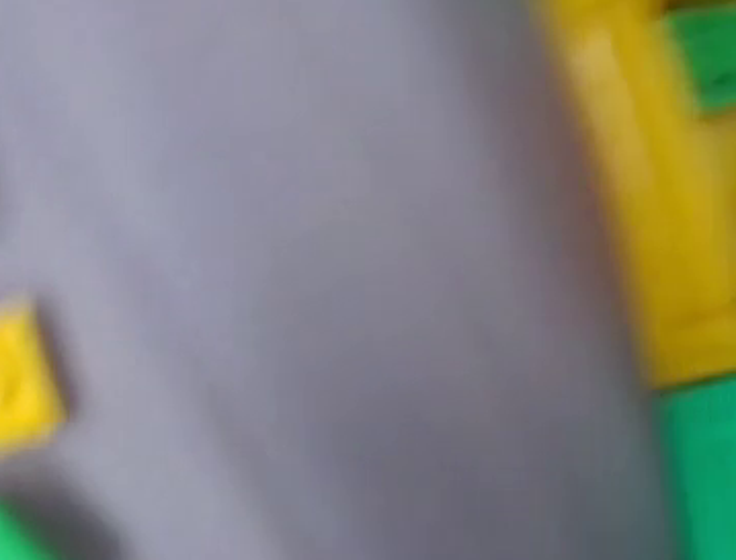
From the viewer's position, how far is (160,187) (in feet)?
0.72

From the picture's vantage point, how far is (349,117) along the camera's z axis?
238 mm

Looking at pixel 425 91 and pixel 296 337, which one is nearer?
pixel 296 337

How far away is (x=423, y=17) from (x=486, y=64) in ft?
0.08

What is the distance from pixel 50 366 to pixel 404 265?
3.89 inches

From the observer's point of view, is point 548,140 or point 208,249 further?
point 548,140

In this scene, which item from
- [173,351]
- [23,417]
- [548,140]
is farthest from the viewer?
[548,140]

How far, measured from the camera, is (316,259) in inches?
9.06

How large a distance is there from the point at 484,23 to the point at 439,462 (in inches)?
5.19

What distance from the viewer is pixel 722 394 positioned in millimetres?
216

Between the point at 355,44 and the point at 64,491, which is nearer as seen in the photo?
the point at 64,491

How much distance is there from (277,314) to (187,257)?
2.8 cm

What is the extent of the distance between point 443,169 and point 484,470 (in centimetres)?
8.6

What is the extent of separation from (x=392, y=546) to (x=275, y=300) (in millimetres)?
75

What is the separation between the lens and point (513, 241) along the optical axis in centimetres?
25.0

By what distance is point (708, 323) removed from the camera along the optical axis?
218 millimetres

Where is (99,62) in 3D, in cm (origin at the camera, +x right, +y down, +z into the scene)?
(-7.1, -5.9, 21.8)

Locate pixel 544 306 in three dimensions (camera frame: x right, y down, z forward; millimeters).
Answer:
(53, 8, 250)

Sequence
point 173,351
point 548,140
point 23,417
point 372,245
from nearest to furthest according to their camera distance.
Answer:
1. point 23,417
2. point 173,351
3. point 372,245
4. point 548,140

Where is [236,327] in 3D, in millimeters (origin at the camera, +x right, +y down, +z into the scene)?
(-34, 12, 221)

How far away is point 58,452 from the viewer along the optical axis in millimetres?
203

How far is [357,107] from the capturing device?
0.24m

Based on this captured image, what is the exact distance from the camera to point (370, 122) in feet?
0.79
